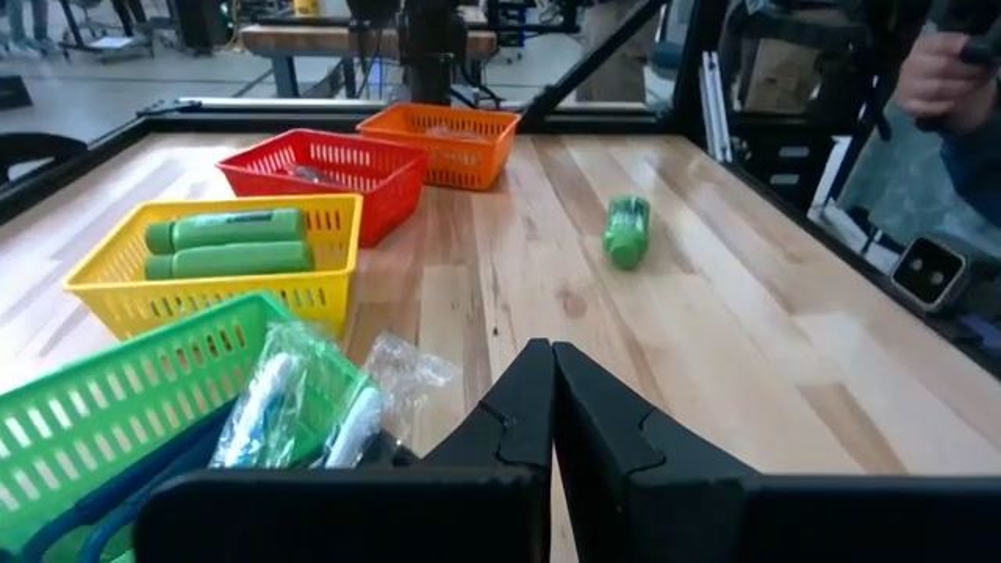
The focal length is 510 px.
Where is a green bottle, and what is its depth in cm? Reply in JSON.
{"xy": [627, 227], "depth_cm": 48.3}
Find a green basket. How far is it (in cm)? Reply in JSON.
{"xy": [105, 408], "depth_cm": 26.8}
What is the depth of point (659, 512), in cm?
5.0
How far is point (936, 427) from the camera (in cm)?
31.3
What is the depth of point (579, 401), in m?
0.08
